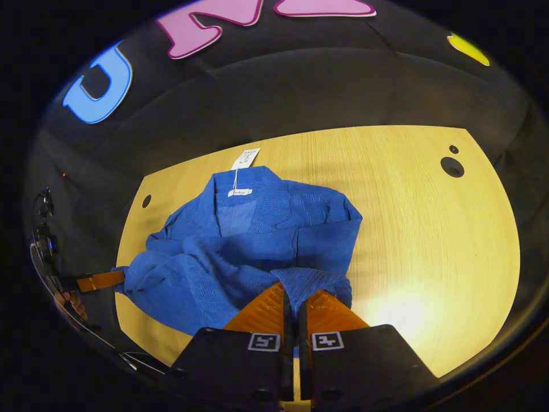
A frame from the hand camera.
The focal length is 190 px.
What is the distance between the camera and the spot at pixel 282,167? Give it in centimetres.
36.4 cm
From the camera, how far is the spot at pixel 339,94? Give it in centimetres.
27.7 cm
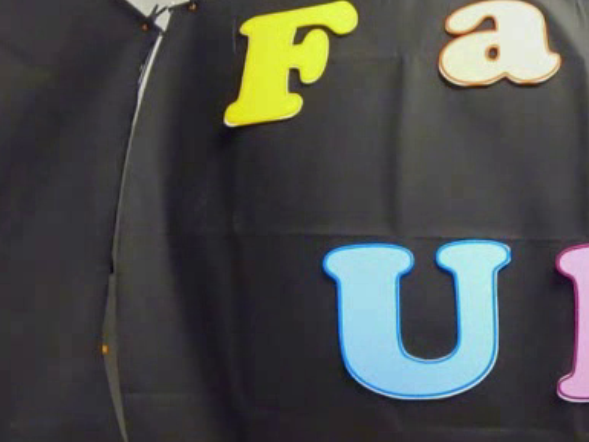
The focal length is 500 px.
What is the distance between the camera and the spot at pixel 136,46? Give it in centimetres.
118.6 cm
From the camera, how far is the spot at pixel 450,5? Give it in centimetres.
89.2 cm
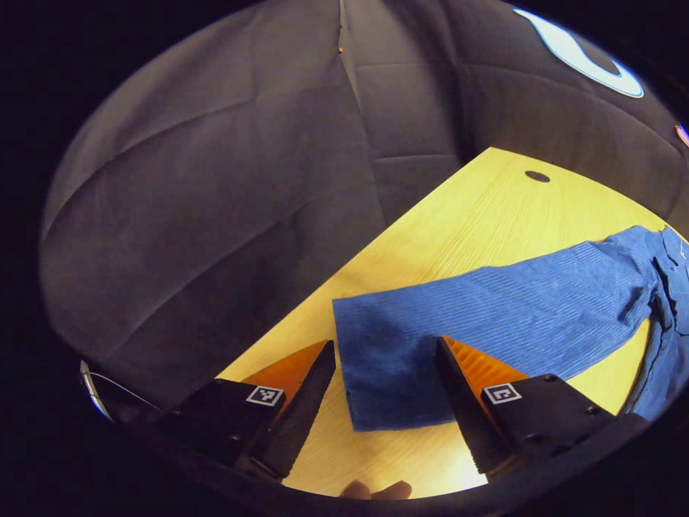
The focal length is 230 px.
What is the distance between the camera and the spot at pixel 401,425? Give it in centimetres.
10.6 cm
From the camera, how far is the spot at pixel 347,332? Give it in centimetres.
16.8 cm
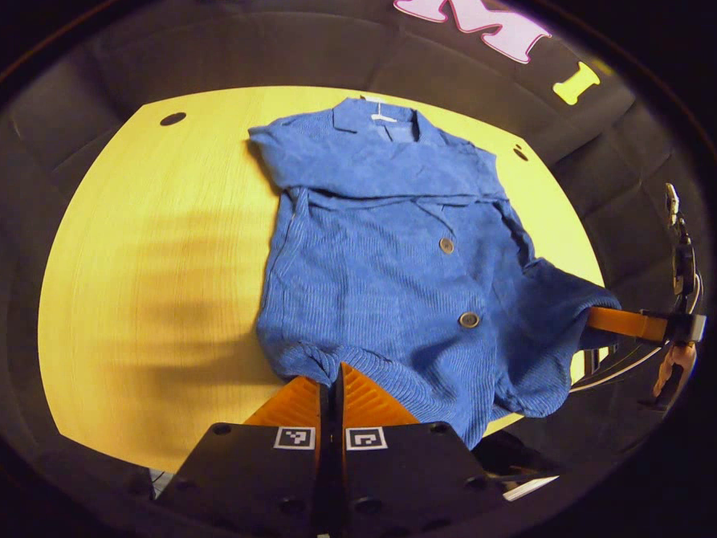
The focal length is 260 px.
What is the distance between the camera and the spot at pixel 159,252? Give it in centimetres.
24.6 cm
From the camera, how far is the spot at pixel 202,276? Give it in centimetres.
24.9 cm
